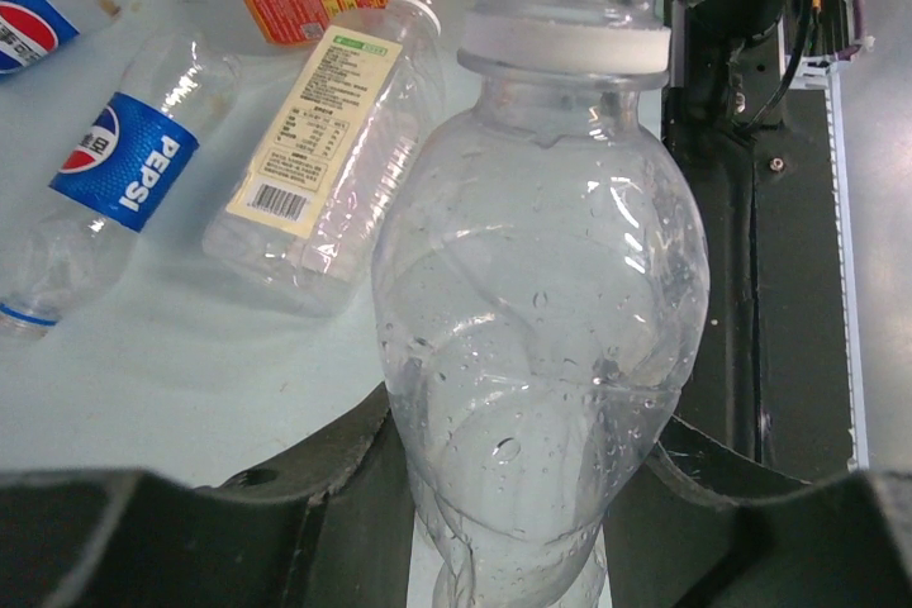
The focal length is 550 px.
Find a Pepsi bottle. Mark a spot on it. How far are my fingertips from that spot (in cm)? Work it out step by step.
Where the fingertips would meet: pixel (514, 370), depth ≈ 14.9 cm
Pepsi bottle: pixel (170, 104), depth ≈ 36.3 cm
Ahead = object depth − fingertip depth = 36.3 − 14.9 = 21.4 cm
Right of the fingertips ≈ -23.5 cm
Down from the fingertips ≈ -15.3 cm
Total distance = √(ahead² + right² + down²) = √(21.4² + (-23.5)² + (-15.3)²) = 35.3 cm
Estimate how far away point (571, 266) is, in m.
0.080
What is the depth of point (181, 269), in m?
0.380
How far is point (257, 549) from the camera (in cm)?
5.1
